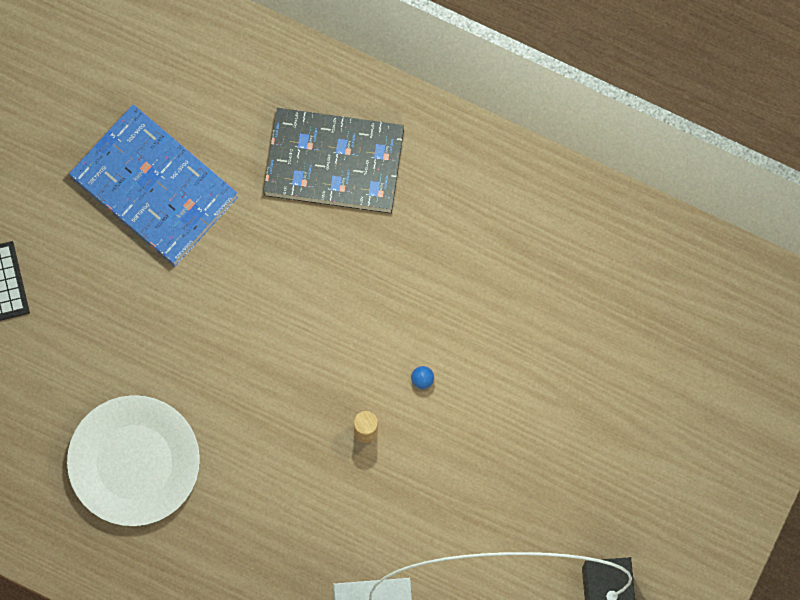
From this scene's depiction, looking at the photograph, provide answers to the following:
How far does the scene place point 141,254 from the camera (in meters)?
5.398

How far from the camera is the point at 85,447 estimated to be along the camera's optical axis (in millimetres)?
5312

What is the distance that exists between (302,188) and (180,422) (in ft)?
1.494

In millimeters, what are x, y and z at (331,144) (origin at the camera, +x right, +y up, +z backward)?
(-118, 268, -5411)

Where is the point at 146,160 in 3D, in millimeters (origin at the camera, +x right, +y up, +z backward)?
(-437, 240, -5402)

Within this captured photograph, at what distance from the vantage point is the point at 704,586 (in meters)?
5.277

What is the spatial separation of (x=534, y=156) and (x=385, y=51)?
0.316 m

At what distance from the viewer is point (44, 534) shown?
17.361 ft

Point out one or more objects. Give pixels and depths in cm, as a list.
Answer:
- ball (422, 377): 531.3 cm
- book (153, 185): 539.3 cm

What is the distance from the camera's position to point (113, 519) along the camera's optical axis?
17.311ft

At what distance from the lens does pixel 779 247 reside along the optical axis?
212.83 inches

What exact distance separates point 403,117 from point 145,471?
2.499 ft

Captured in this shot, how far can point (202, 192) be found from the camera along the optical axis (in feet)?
17.685

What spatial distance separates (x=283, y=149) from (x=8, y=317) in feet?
1.812

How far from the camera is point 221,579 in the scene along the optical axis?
5.276 metres
